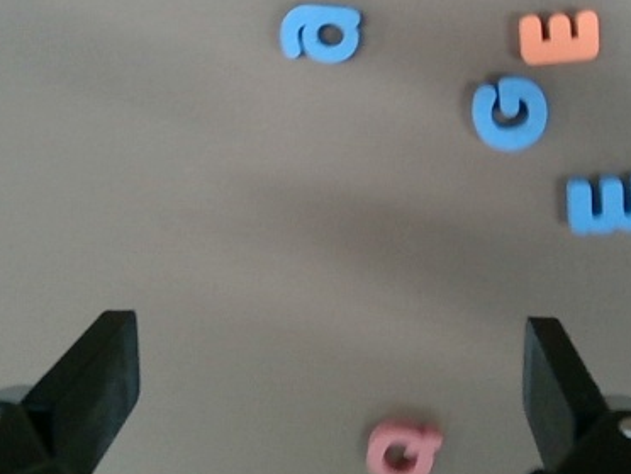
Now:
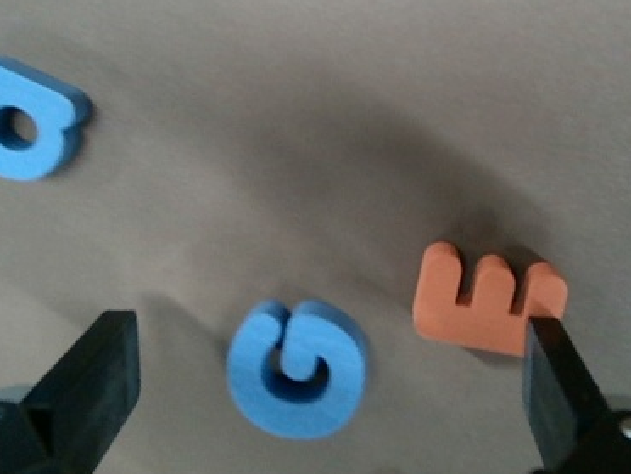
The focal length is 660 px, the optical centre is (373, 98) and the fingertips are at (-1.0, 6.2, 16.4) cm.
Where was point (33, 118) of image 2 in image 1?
[339, 27]
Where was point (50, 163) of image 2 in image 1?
[352, 49]
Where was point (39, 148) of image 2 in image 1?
[345, 42]
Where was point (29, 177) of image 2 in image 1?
[342, 59]
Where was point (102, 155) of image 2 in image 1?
[373, 39]
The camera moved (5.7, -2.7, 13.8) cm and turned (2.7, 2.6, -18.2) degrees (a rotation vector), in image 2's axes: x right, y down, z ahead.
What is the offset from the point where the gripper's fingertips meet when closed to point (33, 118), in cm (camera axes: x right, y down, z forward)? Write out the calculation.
Same point in image 1: (339, 27)
Lens distortion: small
Corrected for the turn = (339, 27) rotated by (-2.7, -2.6, 18.2) degrees = (329, 46)
Shift in x = 329 - 33 = 296 px
Pixels from centre = 329 - 373 = -44 px
Depth = (focal length * move right - pixels from centre * move ahead) / shift = (660 * 5.7 - (-44) * 13.8) / 296 = (3762 - (-607.2)) / 296 = 4369.2 / 296 = 14.8 cm
Right of the camera = (x - centre x) * depth / focal length = (33 - 373) * 14.8 / 660 = -7.6 cm
Down from the camera = (y - centre y) * depth / focal length = (118 - 98) * 14.8 / 660 = 0.4 cm
From the fingertips = (right, down, depth) - fingertips = (-7.6, 0.4, 14.8) - (-1.0, 6.2, 16.4) = (-6.6, -5.8, -1.6) cm
Would closing now pinch that exact spot? no
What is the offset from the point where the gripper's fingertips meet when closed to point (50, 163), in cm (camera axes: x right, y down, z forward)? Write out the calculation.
Same point in image 1: (352, 49)
Lens distortion: small
Corrected for the turn = (352, 49) rotated by (-2.7, -2.6, 18.2) degrees = (334, 71)
Shift in x = 334 - 50 = 284 px
Pixels from centre = 334 - 373 = -39 px
Depth = (focal length * move right - pixels from centre * move ahead) / shift = (660 * 5.7 - (-39) * 13.8) / 284 = (3762 - (-538.2)) / 284 = 4300.2 / 284 = 15.1 cm
Right of the camera = (x - centre x) * depth / focal length = (50 - 373) * 15.1 / 660 = -7.4 cm
Down from the camera = (y - centre y) * depth / focal length = (163 - 98) * 15.1 / 660 = 1.5 cm
From the fingertips = (right, down, depth) - fingertips = (-7.4, 1.5, 15.1) - (-1.0, 6.2, 16.4) = (-6.4, -4.7, -1.3) cm
Would closing now pinch that exact spot? no
